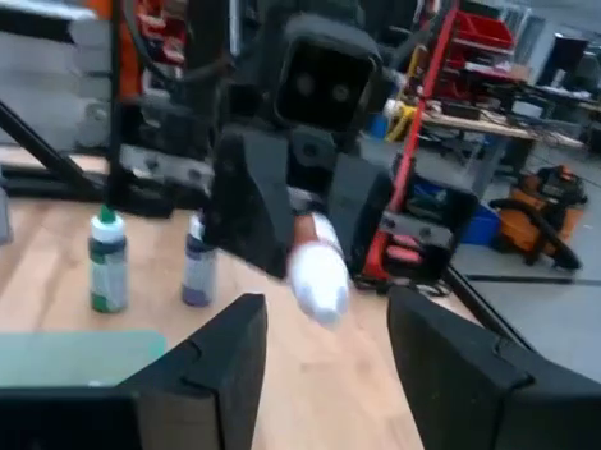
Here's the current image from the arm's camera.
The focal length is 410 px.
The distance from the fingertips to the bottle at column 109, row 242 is 303 millimetres.
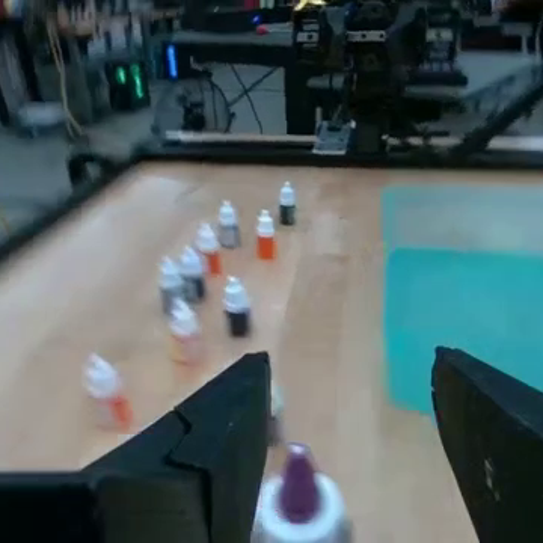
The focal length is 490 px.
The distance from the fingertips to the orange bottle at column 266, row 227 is 392 millimetres.
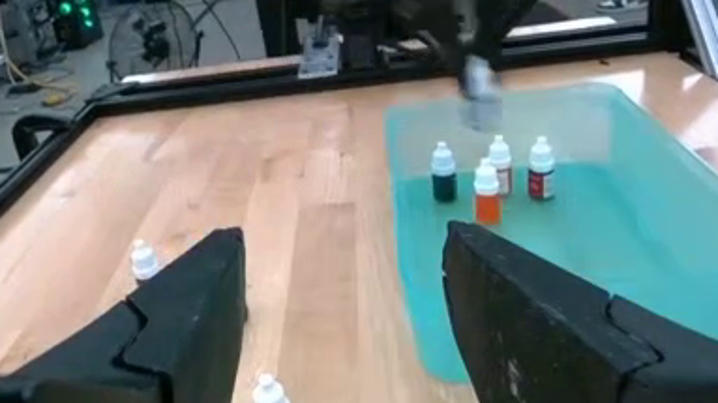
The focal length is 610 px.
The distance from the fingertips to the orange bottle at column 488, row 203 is 360 millimetres.
